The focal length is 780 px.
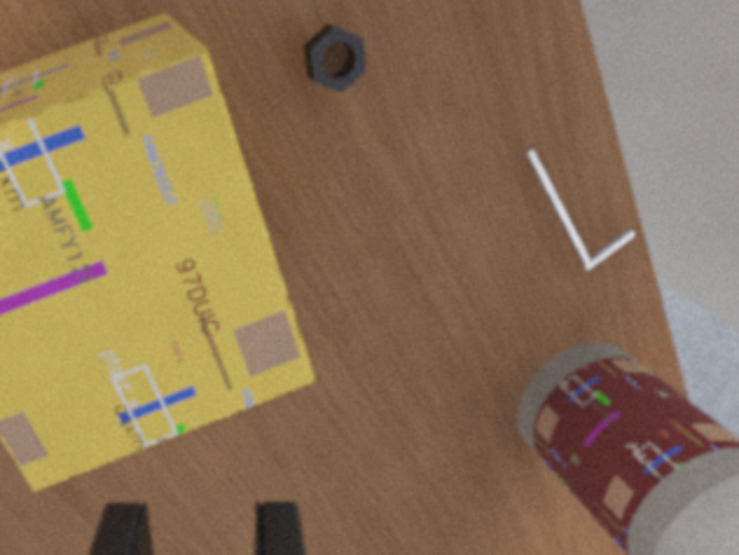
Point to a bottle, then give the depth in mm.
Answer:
(686, 497), 297 mm

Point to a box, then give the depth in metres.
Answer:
(87, 249), 0.195 metres

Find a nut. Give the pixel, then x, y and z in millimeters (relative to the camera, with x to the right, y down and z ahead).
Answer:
(351, 57), at (-8, -77, 289)

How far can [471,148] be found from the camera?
32.6 centimetres

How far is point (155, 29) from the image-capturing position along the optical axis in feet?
0.79

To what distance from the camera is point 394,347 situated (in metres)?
0.35

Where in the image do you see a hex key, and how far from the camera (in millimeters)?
[564, 218], 350 millimeters

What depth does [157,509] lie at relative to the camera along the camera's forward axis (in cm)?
34.2
